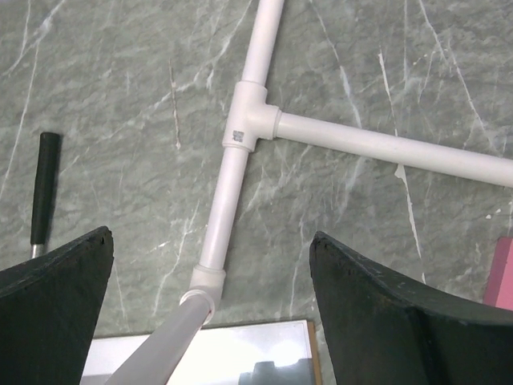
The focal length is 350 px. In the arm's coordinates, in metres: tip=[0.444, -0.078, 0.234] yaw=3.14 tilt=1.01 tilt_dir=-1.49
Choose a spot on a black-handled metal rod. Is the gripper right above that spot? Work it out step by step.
Black-handled metal rod: pixel (50, 139)
Spot straight below the gripper: (246, 236)
Error right in the picture ≈ -0.219 m
Error up in the picture ≈ 0.106 m
Picture right, in the arm's axes = (cos(yaw), sin(yaw)) = (cos(3.14), sin(3.14)) = (-1.000, 0.002)
Picture up, in the arm's axes = (-sin(yaw), cos(yaw)) = (-0.002, -1.000)
Move = error right × picture right + error up × picture up = -0.219 × (-1.000, 0.002) + 0.106 × (-0.002, -1.000) = (0.219, -0.106) m
Goal = tip + move = (0.444, -0.078) + (0.219, -0.106) = (0.663, -0.184) m
Length of the move = √(0.219² + (-0.106)²) = 0.243 m
Lined up (within 0.02 m)? 0.243 ≥ 0.02, so no
